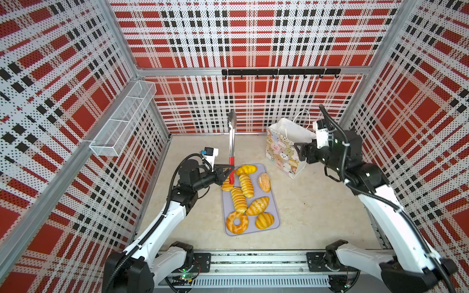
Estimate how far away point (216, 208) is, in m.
0.904
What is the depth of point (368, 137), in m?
0.966
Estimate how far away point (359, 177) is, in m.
0.439
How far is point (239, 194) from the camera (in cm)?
90.7
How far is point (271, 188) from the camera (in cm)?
96.4
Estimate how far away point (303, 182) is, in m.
0.999
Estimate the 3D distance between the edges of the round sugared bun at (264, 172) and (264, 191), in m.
0.103
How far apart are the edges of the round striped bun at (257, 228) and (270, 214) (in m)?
0.089
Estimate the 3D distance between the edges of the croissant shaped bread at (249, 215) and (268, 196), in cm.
13.2
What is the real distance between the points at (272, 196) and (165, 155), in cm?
71.1
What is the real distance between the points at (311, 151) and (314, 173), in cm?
50.4
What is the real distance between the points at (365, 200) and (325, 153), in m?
0.168
